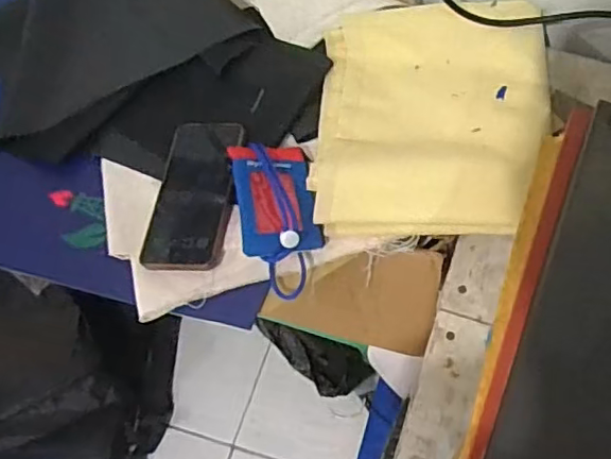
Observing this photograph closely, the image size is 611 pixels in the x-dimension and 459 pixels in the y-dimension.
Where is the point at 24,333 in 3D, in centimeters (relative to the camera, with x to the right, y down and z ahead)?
(-45.2, 16.9, 113.6)

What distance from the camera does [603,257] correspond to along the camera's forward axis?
0.415m

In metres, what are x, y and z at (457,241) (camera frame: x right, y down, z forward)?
(0.157, 0.013, 0.611)

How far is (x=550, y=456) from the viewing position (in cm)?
37.4

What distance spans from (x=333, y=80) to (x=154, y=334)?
0.726 metres

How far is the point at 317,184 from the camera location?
0.605 metres

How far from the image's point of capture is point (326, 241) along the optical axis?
61.5 cm

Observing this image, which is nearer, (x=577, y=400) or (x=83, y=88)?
(x=577, y=400)

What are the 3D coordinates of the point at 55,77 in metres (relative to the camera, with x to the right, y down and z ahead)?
(-0.273, -0.173, 0.748)

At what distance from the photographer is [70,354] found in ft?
3.812

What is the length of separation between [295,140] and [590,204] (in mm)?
345

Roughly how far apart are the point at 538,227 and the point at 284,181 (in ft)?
0.852

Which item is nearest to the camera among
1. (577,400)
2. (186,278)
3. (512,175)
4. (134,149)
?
(577,400)

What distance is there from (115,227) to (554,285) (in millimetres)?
453

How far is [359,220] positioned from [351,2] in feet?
0.895

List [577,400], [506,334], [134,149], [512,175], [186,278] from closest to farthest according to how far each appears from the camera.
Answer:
[577,400], [506,334], [512,175], [186,278], [134,149]

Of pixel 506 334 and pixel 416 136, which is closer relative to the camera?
pixel 506 334

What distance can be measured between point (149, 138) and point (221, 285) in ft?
0.682

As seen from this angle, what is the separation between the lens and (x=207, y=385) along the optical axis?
4.046ft

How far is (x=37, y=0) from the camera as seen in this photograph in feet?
2.653

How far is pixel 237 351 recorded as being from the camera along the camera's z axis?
4.050 ft

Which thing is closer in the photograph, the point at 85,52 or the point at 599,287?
the point at 599,287

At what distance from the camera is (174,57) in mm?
741
